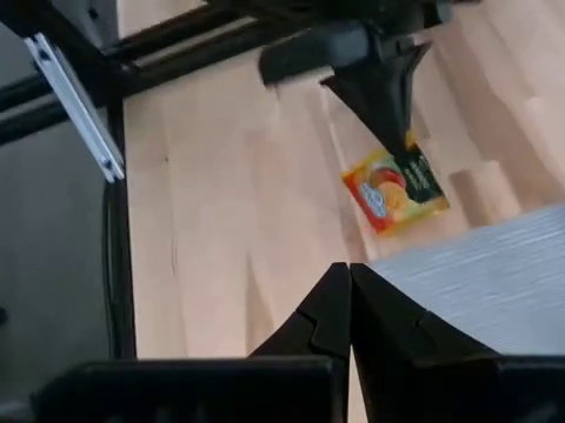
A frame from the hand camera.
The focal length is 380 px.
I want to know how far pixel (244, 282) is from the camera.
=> The z-distance from the camera to pixel (244, 282) is 35.6 centimeters.
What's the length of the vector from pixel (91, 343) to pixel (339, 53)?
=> distance from pixel (91, 343) to pixel (339, 53) is roughly 147.0 centimeters
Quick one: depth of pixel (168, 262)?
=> Relative to the camera, pixel (168, 262) sits at a depth of 38.8 centimeters.
